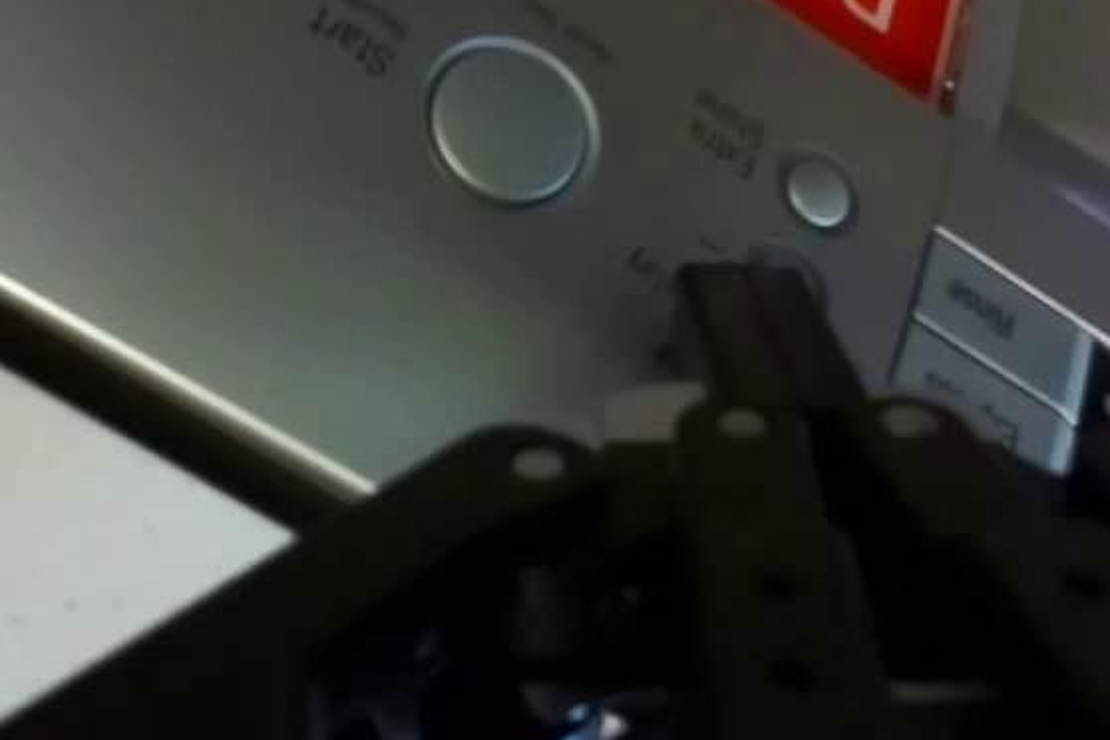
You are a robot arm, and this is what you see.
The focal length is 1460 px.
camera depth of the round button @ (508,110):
0.180 m
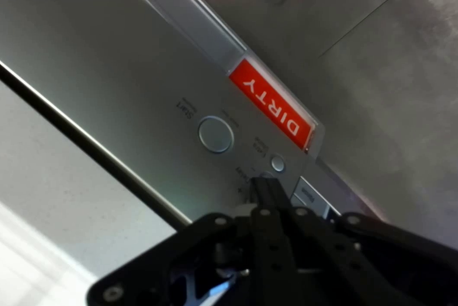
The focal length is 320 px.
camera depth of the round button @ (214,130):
0.179 m
